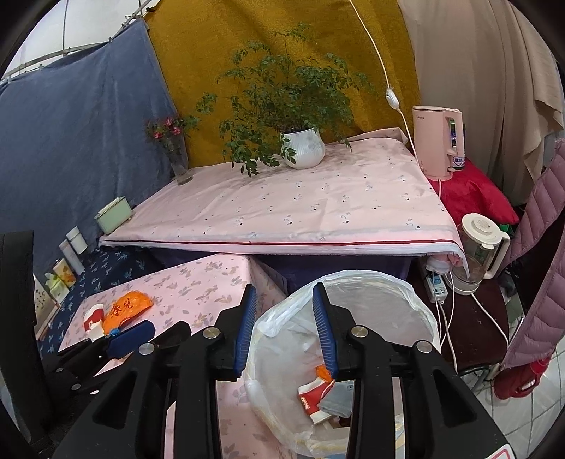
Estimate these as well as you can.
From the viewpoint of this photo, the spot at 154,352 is 0.064 m away.
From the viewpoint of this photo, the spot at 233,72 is 0.525 m away.
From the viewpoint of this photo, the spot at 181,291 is 0.425 m away.
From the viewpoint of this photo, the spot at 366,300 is 0.324 m away.
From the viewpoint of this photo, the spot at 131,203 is 1.030 m away.
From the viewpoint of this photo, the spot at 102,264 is 0.738 m away.
